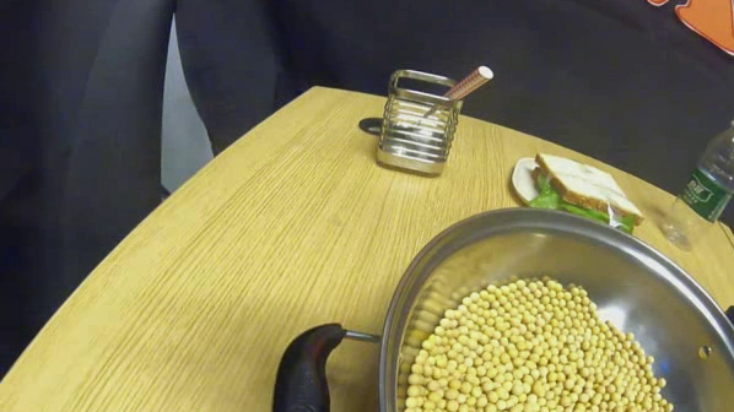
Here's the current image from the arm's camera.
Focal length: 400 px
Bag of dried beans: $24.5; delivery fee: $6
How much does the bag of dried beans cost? $24.5
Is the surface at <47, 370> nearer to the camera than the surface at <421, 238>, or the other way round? The surface at <47, 370> is closer.
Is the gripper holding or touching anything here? No gripper can be seen in the photo, so there's no sign of it holding or touching anything.
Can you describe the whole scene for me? A large metal pan with a black handle, filled with round yellow beans, sits on a light wooden table. Behind it are a sandwich with green leaves, a clear plastic bottle with a green label, and a ridged metal holder with something sticking out of it. Dark fabric hangs behind the table.
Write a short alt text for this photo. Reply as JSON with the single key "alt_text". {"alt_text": "A metal pan of round yellow beans on a wooden table, with a sandwich, a plastic bottle and a metal holder nearby."}
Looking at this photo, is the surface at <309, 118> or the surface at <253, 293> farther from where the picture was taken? The surface at <309, 118>, it's more distant.
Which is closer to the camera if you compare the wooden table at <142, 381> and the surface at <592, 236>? The wooden table at <142, 381> is in front.
